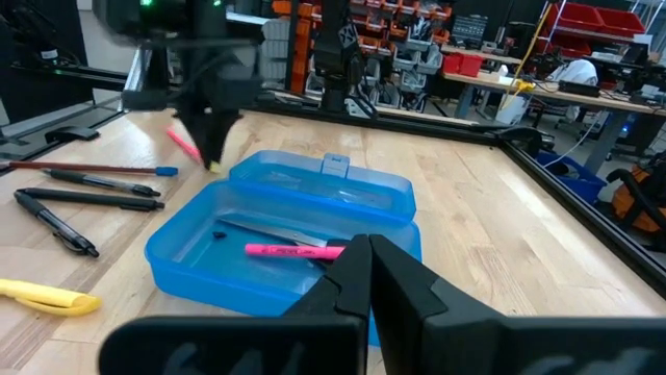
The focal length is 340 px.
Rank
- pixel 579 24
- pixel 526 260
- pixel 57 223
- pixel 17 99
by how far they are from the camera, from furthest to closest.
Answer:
pixel 579 24 > pixel 17 99 > pixel 526 260 > pixel 57 223

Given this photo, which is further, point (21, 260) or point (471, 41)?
point (471, 41)

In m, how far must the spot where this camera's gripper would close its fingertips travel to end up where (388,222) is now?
0.24

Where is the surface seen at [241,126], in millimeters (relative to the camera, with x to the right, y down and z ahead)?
(-166, -113, 607)

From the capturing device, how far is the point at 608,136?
260.3 cm

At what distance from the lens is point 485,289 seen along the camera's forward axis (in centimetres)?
32.1

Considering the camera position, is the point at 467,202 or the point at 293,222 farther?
the point at 467,202

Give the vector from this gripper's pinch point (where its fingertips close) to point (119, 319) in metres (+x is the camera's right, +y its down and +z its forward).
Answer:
(-0.165, 0.074, 0.130)

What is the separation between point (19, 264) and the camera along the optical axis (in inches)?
10.60

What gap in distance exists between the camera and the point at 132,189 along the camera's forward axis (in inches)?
14.64

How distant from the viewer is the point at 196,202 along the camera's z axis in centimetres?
32.3

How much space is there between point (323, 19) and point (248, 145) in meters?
0.27

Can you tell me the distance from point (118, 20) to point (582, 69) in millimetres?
3185

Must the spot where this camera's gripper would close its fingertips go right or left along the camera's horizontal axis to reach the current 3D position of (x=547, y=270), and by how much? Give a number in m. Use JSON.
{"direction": "right", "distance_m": 0.220}

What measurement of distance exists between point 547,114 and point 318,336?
405.1 centimetres

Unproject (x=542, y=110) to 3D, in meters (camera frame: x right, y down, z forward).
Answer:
(1.924, -0.723, 3.086)

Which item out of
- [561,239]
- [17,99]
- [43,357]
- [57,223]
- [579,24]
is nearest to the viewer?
[43,357]

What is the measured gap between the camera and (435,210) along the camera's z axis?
44.0cm

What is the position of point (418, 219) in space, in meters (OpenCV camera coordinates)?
(0.105, 0.037, 0.417)

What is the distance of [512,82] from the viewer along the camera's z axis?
206.5cm

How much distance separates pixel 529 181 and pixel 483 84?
171.3 centimetres

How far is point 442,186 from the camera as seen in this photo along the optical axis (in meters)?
0.50

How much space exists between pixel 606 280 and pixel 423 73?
1890mm

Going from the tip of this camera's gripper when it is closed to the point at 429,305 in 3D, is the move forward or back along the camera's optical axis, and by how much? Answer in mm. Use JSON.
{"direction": "back", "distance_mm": 49}

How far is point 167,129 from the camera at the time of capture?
0.54 m

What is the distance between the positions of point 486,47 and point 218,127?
3816 mm

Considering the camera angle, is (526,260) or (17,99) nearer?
(526,260)
